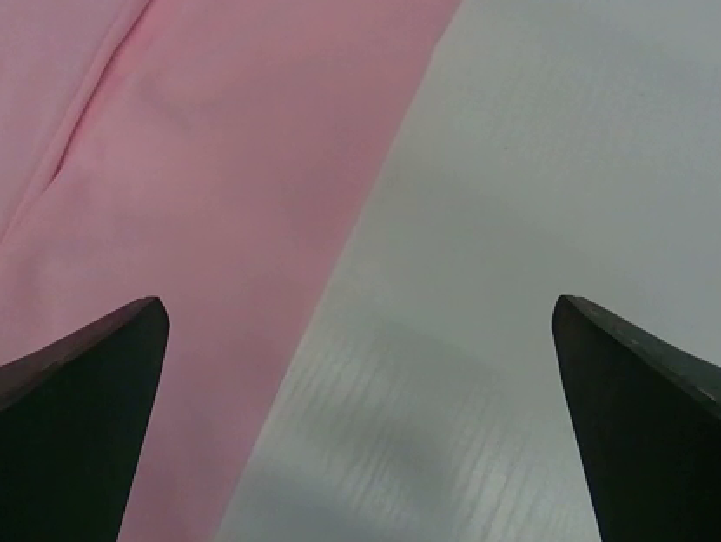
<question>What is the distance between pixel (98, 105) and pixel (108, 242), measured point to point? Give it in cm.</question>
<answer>5.3</answer>
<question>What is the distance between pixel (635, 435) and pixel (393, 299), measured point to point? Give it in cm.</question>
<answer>13.6</answer>
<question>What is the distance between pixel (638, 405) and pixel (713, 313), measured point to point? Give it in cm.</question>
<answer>16.6</answer>
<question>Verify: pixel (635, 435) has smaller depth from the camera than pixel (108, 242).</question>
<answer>Yes</answer>
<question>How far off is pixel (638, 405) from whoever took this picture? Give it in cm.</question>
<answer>10.7</answer>
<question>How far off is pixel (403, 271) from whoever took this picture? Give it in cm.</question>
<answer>24.3</answer>
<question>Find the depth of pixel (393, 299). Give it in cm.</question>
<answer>24.0</answer>
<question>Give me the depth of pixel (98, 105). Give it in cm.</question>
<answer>24.5</answer>
